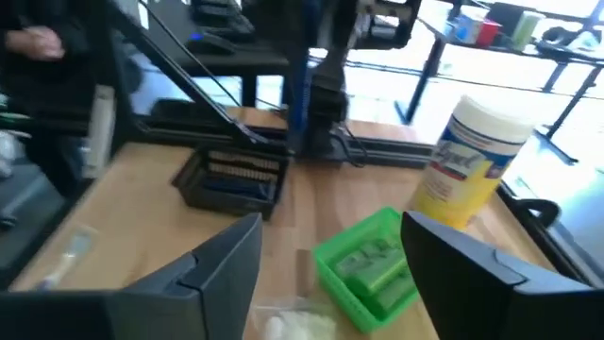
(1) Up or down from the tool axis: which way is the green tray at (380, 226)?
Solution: down
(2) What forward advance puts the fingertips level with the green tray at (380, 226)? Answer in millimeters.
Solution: about 274 millimeters
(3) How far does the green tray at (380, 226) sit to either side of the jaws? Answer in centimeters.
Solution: right 8.8 centimeters
